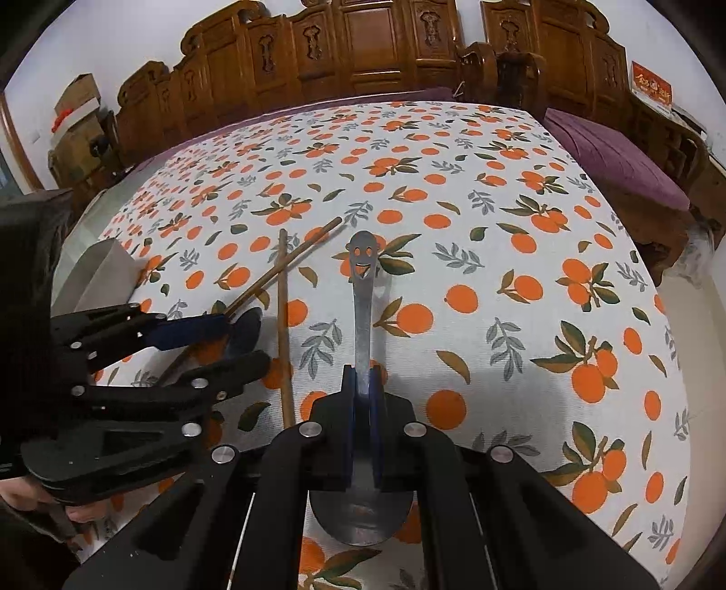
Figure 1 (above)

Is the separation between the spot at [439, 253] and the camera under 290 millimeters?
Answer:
Yes
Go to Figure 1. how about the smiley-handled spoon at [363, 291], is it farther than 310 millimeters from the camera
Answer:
No
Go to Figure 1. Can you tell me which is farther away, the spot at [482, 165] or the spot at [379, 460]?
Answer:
The spot at [482, 165]
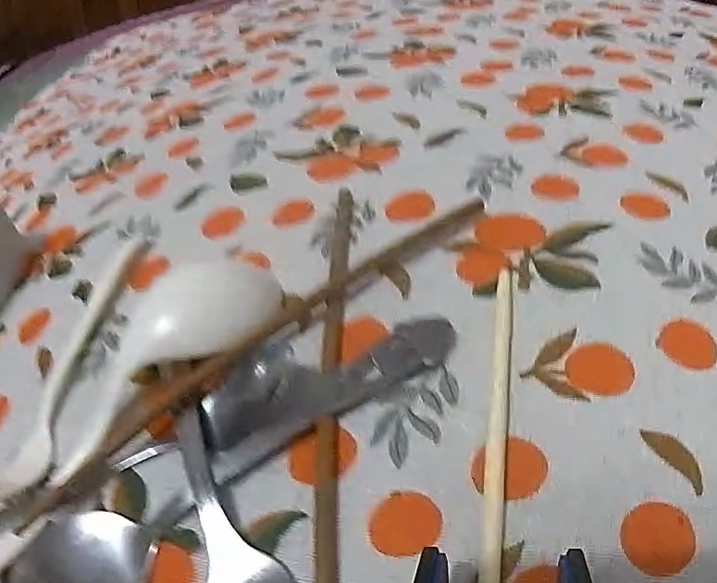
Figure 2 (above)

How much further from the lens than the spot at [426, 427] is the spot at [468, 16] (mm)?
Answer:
269 millimeters
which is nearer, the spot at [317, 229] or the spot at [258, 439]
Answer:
The spot at [258, 439]
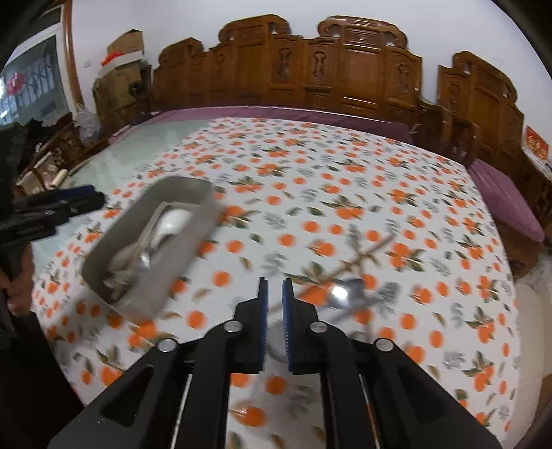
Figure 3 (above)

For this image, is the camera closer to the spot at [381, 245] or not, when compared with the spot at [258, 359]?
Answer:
No
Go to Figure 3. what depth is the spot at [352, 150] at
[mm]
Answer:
449 millimeters
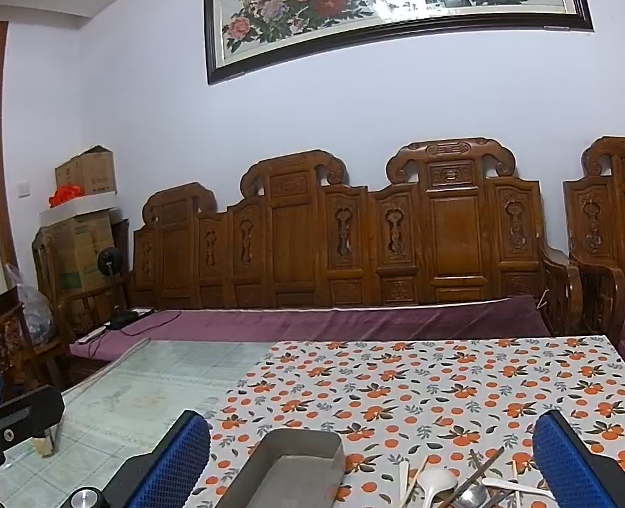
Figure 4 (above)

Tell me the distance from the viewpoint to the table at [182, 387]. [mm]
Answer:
879 millimeters
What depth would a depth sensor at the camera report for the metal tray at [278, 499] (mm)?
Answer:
468 millimeters
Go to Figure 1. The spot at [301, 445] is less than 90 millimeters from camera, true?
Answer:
Yes
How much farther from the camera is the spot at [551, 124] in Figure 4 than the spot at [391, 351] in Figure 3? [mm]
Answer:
1275 millimeters
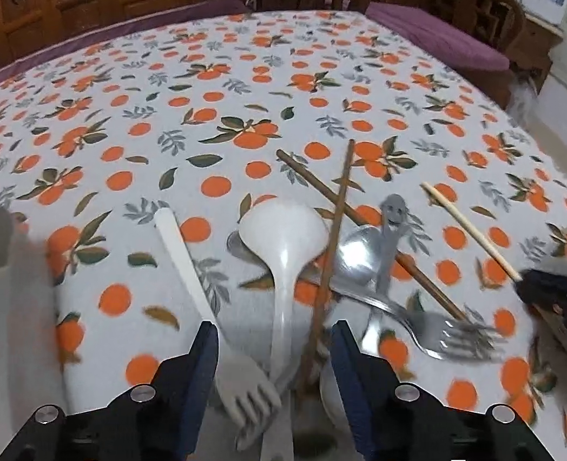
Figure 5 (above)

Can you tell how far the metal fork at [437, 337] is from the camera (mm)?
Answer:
172 millimeters
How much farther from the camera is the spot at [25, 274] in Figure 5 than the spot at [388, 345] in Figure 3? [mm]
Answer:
73 millimeters
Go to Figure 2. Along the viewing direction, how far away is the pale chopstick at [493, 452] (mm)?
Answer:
151 millimeters
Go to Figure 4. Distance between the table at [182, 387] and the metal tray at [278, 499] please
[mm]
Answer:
489 millimeters
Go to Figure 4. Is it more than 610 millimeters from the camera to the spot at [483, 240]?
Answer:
Yes
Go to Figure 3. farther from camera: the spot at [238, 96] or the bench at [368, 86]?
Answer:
The spot at [238, 96]
